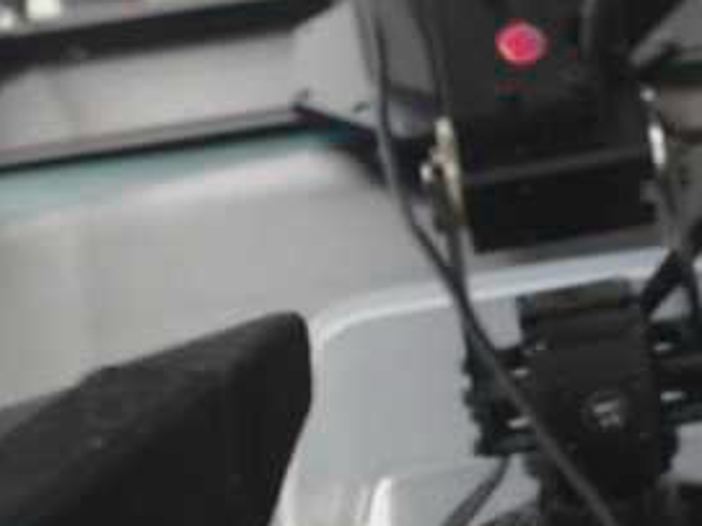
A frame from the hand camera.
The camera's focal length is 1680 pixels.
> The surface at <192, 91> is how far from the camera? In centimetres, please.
89.5
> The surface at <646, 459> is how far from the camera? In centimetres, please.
33.2
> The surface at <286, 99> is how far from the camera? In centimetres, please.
87.1
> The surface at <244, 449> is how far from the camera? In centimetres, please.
13.7
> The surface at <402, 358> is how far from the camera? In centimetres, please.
61.4
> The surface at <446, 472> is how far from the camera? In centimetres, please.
62.5
